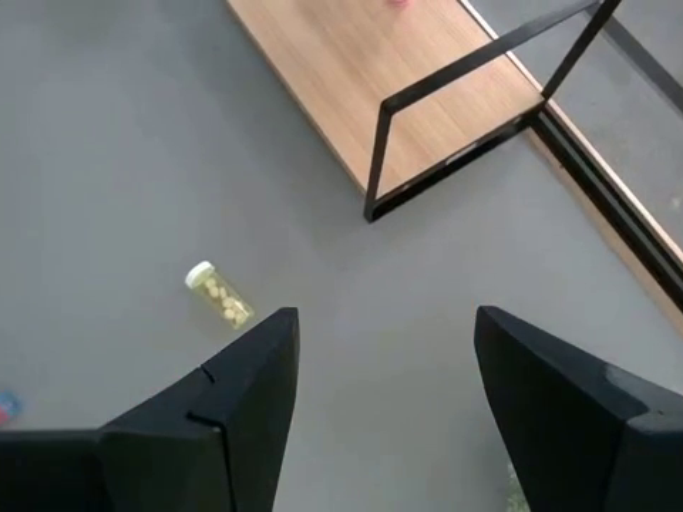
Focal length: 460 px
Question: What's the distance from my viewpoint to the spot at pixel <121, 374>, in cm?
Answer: From the lens, the spot at pixel <121, 374> is about 39.2 cm away.

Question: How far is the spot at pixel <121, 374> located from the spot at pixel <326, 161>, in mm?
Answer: Between the spot at pixel <121, 374> and the spot at pixel <326, 161>, the distance is 263 mm.

